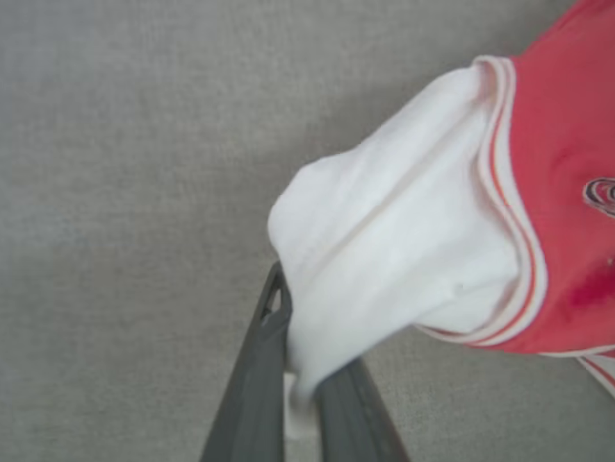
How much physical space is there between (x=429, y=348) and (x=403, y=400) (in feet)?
0.096

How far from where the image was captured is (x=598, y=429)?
18.2cm

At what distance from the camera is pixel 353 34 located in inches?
6.31

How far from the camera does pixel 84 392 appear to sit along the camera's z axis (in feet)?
0.449

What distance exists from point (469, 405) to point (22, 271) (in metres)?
0.227

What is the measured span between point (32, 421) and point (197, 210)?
0.122 m

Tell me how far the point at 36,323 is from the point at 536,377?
25.2 centimetres

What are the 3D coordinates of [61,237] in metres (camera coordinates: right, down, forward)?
(-0.111, 0.003, 0.136)

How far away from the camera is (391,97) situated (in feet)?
0.519

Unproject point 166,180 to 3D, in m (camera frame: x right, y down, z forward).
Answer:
(-0.065, -0.023, 0.142)

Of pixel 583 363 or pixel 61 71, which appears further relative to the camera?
pixel 583 363

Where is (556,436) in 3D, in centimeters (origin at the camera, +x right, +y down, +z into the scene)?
(14.2, 11.8, 17.6)

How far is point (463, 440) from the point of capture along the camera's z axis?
0.542ft

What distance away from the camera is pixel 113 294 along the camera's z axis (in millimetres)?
138

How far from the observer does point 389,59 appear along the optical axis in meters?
0.161

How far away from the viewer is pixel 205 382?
0.143 meters

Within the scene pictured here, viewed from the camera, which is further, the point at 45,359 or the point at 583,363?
the point at 583,363

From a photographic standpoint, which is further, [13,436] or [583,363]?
[583,363]

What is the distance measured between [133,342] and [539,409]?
0.215 metres

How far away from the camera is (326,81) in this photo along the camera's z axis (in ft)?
0.510
